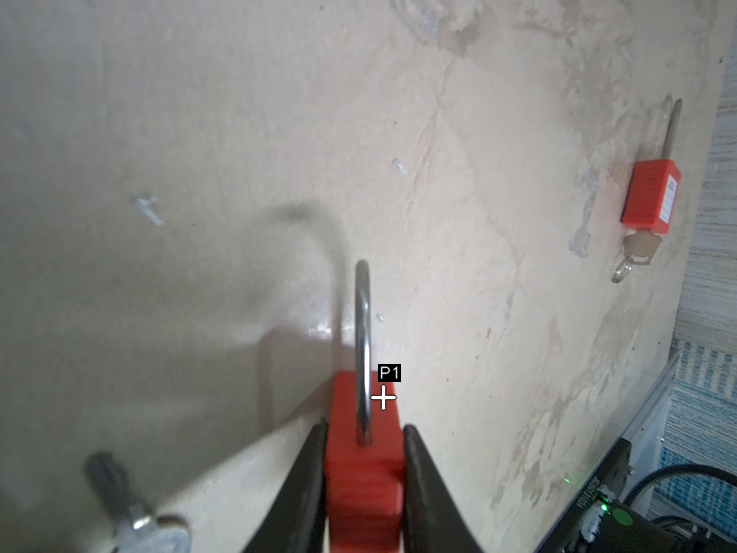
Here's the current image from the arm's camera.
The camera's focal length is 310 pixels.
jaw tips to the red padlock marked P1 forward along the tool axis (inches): 0.4
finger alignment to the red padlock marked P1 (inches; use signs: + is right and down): [+0.3, -0.3]
